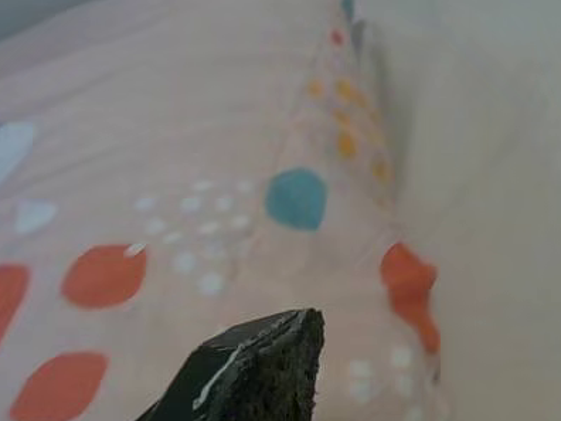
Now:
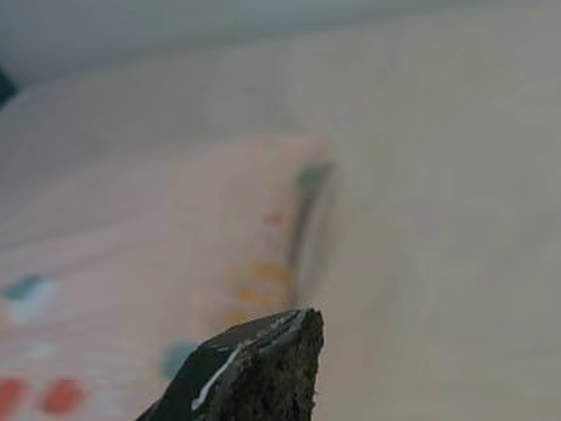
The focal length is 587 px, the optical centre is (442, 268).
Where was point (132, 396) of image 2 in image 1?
[236, 250]
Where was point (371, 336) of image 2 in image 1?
[532, 163]
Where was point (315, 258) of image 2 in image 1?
[396, 112]
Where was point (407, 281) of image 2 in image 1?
[545, 89]
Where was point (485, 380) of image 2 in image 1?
out of view
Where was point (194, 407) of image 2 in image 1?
on the gripper
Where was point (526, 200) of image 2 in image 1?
out of view
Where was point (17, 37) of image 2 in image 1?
out of view
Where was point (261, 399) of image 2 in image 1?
on the gripper
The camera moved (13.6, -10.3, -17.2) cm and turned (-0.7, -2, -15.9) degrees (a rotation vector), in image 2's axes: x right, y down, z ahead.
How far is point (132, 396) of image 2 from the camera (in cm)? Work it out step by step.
Same point in image 1: (236, 250)
Lens distortion: small
With the camera's turn undone = (236, 250) rotated by (0.7, 2, 15.9) degrees = (272, 191)
Parallax in y = 191 - 396 = -205 px
Pixels from centre = 191 - 268 = -77 px
Depth = (focal length * move down - pixels from centre * move ahead) / parallax = (587 * (-10.3) - (-77) * (-17.2)) / (-205) = (-6046.1 - 1324.4) / (-205) = -7370.5 / (-205) = 36.0 cm
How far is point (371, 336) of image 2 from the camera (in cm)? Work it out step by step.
Same point in image 1: (532, 163)
Lens distortion: small
With the camera's turn undone = (532, 163) rotated by (0.7, 2, 15.9) degrees = (580, 187)
Parallax in x = 580 - 371 = 209 px
Pixels from centre = 580 - 442 = 138 px
Depth = (focal length * move right - pixels from centre * move ahead) / parallax = (587 * 13.6 - 138 * (-17.2)) / 209 = (7983.2 - (-2373.6)) / 209 = 10356.8 / 209 = 49.6 cm
